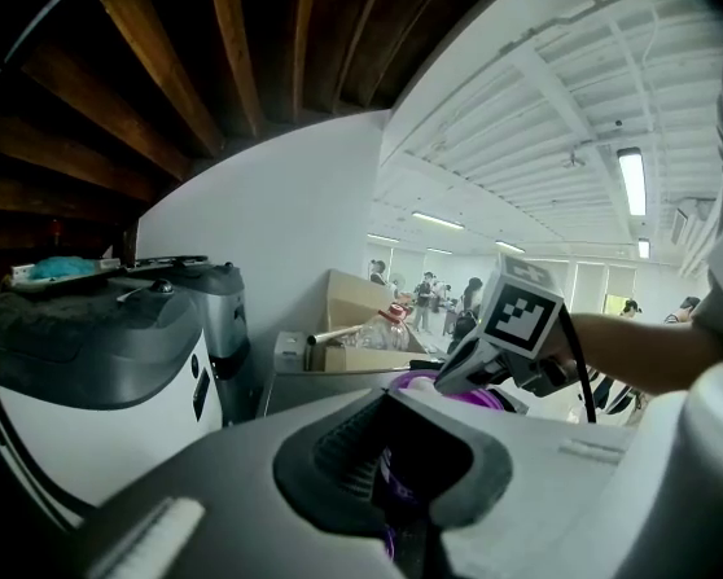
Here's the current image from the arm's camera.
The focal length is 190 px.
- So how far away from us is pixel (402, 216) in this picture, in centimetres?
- 408.9 cm.
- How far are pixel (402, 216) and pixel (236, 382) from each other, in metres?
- Approximately 4.117 m.
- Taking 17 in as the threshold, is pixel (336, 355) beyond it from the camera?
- yes
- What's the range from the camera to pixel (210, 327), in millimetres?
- Its depth is about 747 mm.
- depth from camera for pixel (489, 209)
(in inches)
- Roughly 112.5 in from the viewpoint.
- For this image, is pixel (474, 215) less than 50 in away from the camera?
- no
